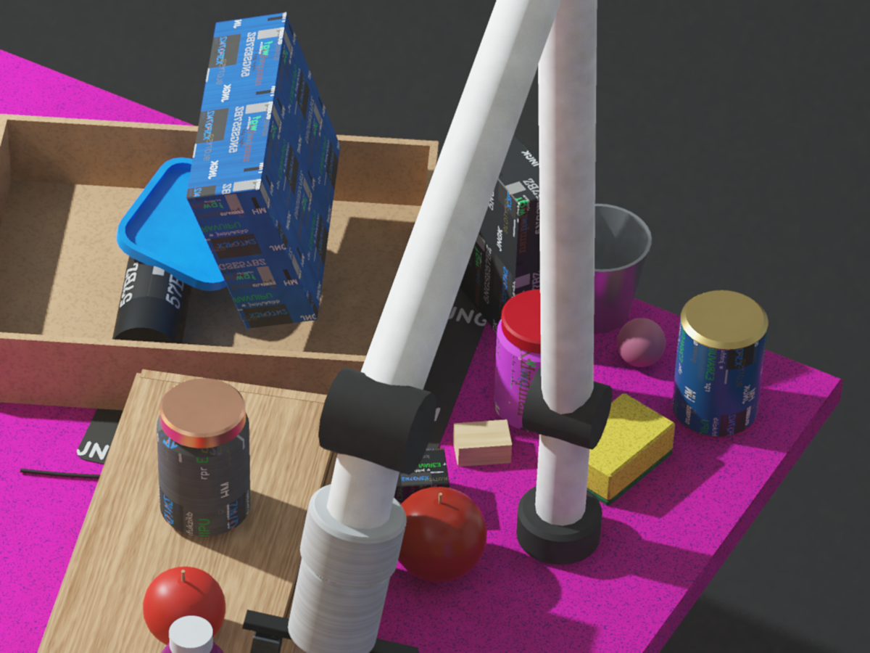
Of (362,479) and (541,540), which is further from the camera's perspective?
(541,540)

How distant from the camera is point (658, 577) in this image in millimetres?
2832

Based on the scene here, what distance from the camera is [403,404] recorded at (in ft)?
6.975

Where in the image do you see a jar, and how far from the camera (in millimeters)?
(204,457), 2545 millimeters

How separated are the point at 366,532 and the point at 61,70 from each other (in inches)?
95.42

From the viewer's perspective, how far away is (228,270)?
114.90 inches

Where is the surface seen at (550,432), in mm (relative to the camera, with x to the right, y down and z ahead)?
(92, 85, 2752)

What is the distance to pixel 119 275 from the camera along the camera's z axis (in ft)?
10.127

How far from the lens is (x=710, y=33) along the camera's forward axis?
15.104 feet

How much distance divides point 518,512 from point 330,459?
191 millimetres

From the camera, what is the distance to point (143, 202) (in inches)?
119.84

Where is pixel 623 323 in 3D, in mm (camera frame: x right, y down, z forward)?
(168, -3, 3062)

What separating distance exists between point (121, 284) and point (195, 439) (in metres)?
0.563

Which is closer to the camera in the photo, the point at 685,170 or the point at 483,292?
the point at 483,292

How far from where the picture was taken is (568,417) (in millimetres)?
2737

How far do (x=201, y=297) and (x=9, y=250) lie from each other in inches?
7.30

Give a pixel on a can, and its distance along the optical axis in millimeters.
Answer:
(719, 363), 2895 millimeters

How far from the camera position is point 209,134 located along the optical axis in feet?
9.511

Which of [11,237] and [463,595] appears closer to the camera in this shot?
[463,595]
